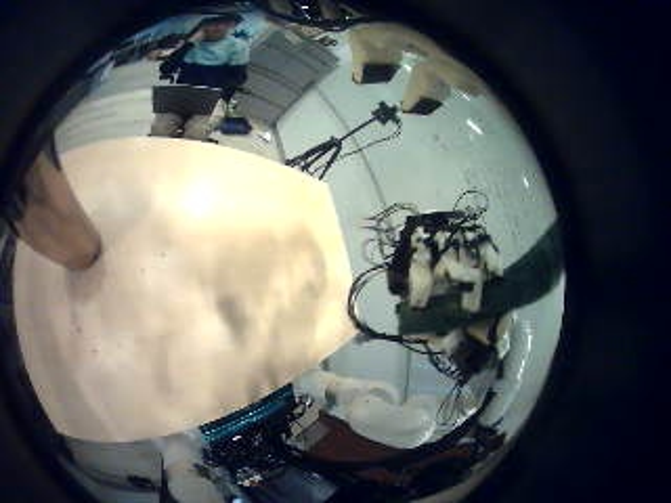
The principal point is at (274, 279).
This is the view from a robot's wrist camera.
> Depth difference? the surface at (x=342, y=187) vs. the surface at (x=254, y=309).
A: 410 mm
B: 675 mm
B
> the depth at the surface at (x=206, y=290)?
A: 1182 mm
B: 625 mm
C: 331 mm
C
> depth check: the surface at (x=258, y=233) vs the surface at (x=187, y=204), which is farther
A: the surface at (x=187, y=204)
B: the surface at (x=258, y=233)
B
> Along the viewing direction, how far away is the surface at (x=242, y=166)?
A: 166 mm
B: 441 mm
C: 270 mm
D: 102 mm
B
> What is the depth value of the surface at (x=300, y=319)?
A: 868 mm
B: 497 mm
B
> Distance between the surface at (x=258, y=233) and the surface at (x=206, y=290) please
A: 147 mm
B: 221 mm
B
